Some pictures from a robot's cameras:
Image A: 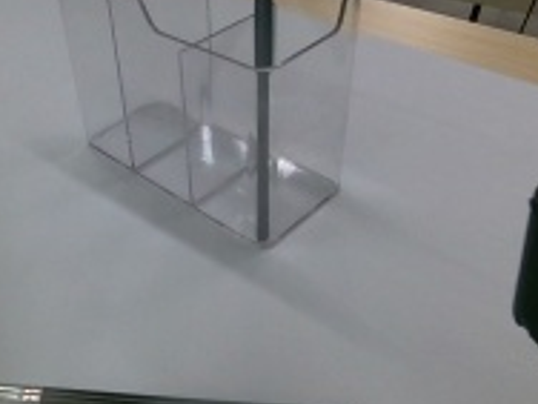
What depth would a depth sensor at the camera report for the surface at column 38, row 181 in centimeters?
About 29.9 centimetres.
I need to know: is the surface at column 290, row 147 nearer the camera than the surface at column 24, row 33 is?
Yep.
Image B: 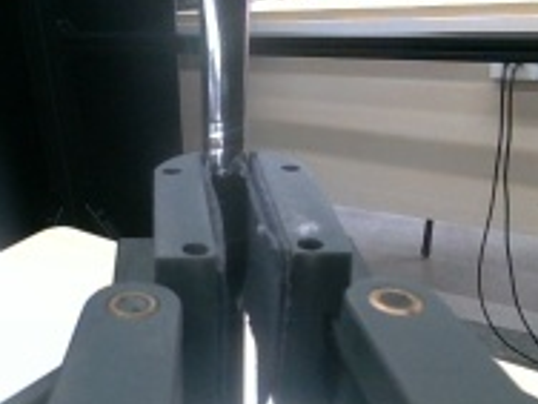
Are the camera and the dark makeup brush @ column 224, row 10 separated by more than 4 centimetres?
Yep.
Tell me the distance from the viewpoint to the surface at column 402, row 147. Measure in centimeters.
About 148.5 centimetres.
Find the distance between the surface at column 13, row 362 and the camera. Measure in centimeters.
About 40.3 centimetres.
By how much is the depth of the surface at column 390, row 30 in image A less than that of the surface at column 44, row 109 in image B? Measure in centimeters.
96.0 centimetres.
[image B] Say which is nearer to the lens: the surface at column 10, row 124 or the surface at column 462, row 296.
The surface at column 10, row 124.
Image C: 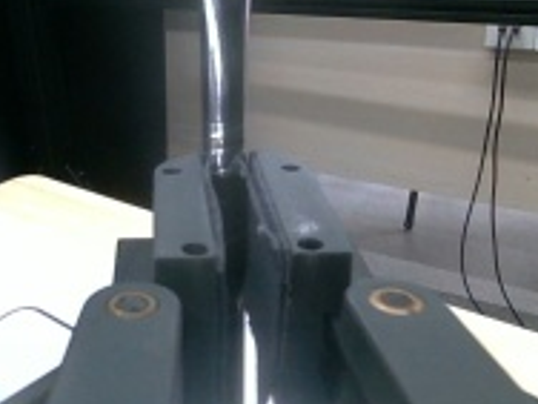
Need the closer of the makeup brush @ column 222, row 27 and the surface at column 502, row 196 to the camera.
The makeup brush @ column 222, row 27.
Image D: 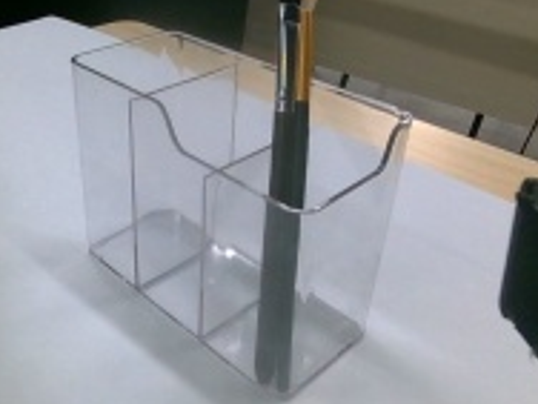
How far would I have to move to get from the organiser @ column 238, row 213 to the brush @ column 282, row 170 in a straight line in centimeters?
About 3.7 centimetres.
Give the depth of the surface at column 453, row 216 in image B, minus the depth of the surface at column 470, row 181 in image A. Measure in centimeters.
118.9 centimetres.
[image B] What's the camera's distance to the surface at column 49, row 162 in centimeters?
About 150.0 centimetres.
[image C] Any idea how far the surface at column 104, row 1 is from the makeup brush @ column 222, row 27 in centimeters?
About 126.4 centimetres.
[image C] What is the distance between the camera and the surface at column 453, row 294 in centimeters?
About 154.6 centimetres.
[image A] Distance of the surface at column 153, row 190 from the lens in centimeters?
About 29.5 centimetres.
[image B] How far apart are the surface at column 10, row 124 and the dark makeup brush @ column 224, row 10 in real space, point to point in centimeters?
About 147.0 centimetres.
